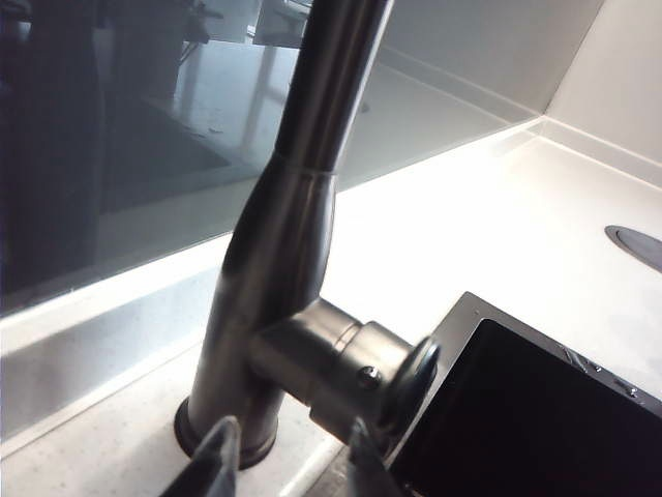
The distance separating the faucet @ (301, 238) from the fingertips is 82 mm.
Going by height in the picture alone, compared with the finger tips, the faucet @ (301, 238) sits higher.
